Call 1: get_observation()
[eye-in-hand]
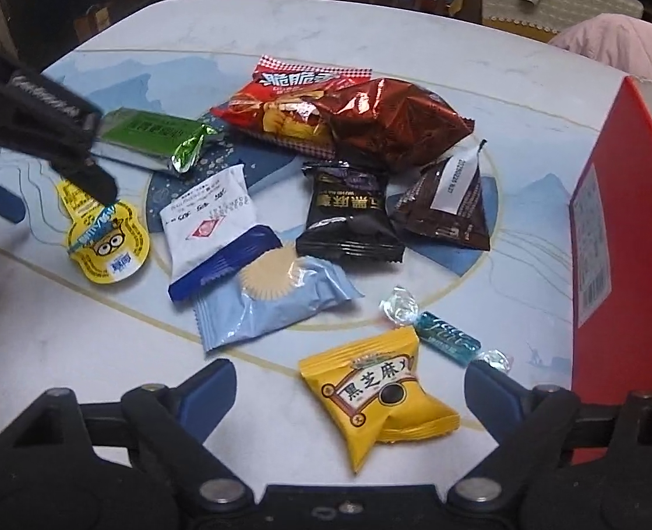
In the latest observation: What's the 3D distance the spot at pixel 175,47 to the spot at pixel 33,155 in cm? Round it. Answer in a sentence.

It comes to 34 centimetres.

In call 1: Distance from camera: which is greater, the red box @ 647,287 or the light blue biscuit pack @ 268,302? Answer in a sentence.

The light blue biscuit pack is further.

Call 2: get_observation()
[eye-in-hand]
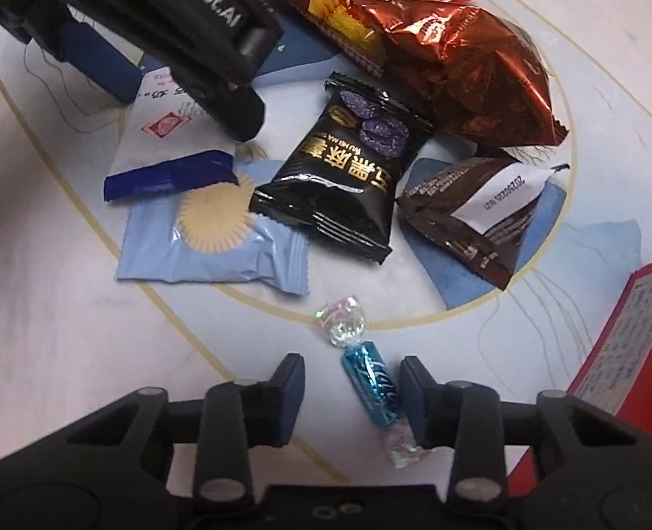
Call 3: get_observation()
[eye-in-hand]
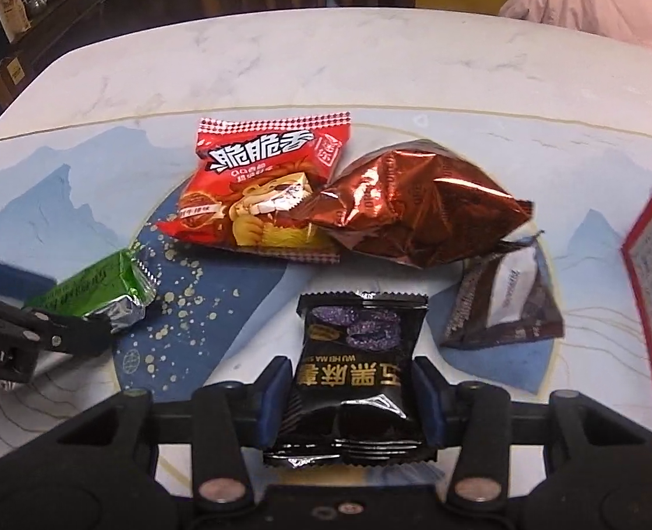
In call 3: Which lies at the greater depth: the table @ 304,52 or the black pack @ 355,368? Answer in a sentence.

My answer is the table.

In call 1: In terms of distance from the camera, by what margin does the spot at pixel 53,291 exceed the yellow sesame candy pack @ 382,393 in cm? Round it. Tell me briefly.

Estimated 6 centimetres.

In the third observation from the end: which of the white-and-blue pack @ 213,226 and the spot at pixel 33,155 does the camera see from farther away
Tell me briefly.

The white-and-blue pack @ 213,226, I'd say.

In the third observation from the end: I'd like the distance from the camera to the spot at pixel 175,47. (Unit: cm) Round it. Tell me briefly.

About 43 centimetres from the camera.

